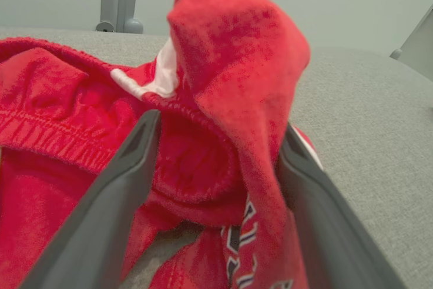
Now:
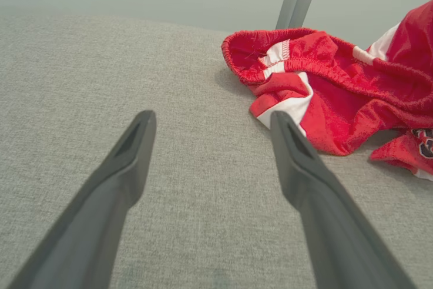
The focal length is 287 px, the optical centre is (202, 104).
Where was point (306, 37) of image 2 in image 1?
[11, 62]
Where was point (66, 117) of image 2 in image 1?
out of view
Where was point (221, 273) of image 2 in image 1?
out of view
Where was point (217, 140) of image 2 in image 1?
out of view
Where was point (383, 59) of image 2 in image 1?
[163, 92]
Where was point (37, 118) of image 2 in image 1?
out of view
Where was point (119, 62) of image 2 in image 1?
out of view
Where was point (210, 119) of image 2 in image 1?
out of view
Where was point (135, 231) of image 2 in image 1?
out of view
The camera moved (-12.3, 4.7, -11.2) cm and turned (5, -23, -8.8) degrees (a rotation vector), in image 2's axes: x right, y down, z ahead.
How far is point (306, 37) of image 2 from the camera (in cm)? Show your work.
In image 1: (11, 62)
Lens distortion: small
Corrected for the turn = (11, 62) rotated by (-5, 23, 8.8) degrees = (154, 76)
Disparity in x = 154 - 306 = -152 px
Pixels from centre = 154 - 202 = -48 px
Depth = (focal length × move right - pixels from centre × move ahead) / disparity = (287 × (-12.3) - (-48) × (-11.2)) / (-152) = (-3530.1 - 537.6) / (-152) = -4067.7 / (-152) = 26.8 cm
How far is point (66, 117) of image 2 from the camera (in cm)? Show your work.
In image 1: out of view, so can't triangulate
Estimated depth ≈ 22.7 cm
